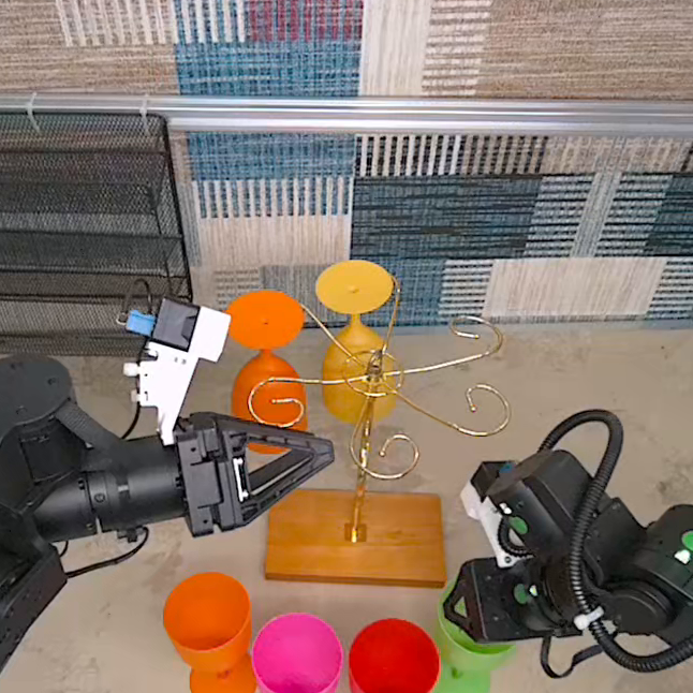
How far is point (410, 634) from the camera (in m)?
0.76
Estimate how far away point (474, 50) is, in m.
0.94
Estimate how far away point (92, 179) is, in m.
1.07
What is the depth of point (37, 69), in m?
0.94
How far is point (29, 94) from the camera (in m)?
0.94
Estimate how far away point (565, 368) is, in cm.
119.8
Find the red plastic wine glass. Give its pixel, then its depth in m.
(394, 663), 0.780 m
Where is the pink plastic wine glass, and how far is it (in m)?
(298, 658), 0.816 m
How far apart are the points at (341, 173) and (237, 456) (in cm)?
67.2
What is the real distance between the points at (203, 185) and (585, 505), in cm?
71.8
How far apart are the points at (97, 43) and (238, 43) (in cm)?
16.0
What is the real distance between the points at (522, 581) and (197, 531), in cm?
27.7
